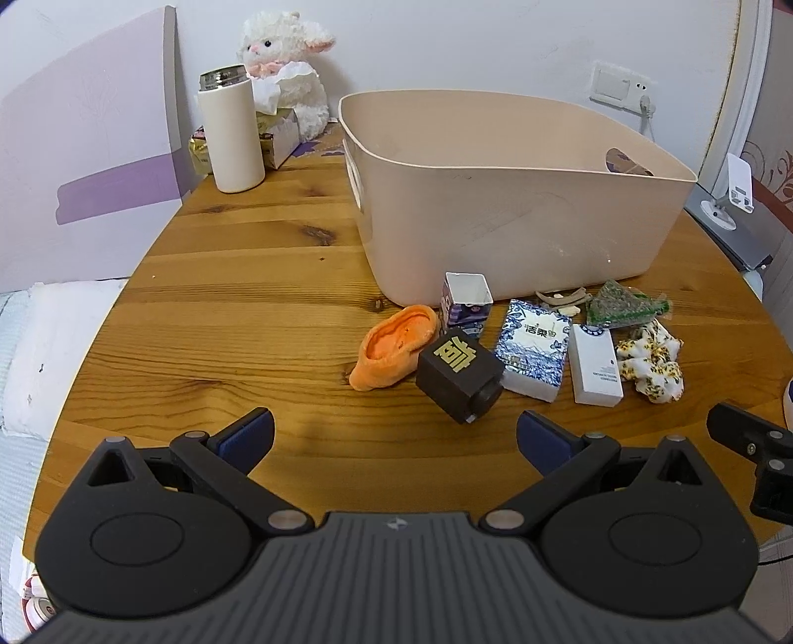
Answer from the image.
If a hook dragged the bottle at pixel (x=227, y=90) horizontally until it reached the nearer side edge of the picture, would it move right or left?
Left
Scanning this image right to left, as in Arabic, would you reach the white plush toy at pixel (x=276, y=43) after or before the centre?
After
